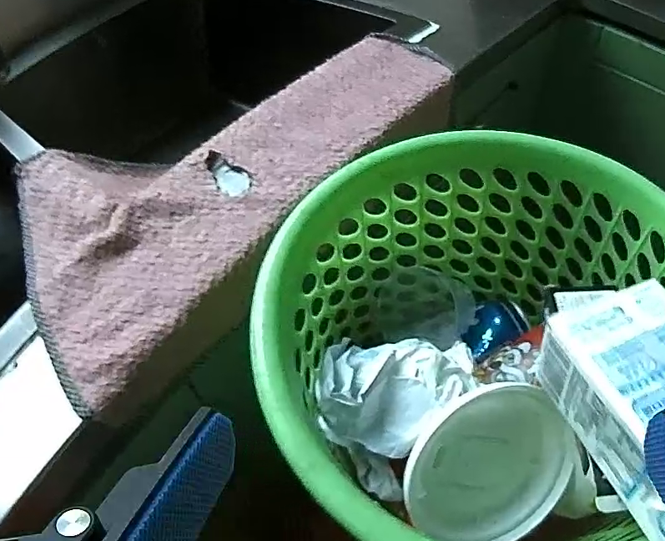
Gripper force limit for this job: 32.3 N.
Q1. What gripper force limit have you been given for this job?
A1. 32.3 N

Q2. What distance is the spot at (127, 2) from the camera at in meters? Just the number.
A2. 0.565

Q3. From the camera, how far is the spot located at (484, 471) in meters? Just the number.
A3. 0.239

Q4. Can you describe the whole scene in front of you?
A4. A bright green basket with round holes sits beside a dark sink and holds crumpled white material, a round white lid or container, a box and other odds and ends. A pinkish cloth with a hole in it is draped over the edge of the sink. Parts of my gripper, with blue pads, show at the edges of the view.

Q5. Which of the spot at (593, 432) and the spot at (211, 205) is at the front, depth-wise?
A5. spot at (593, 432)

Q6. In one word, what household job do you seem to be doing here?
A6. Cleaning

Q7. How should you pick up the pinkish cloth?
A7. Pinch a fold away from the hole and lift it gently so it doesn't tear further.

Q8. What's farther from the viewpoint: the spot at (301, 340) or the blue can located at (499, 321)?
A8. blue can located at (499, 321)

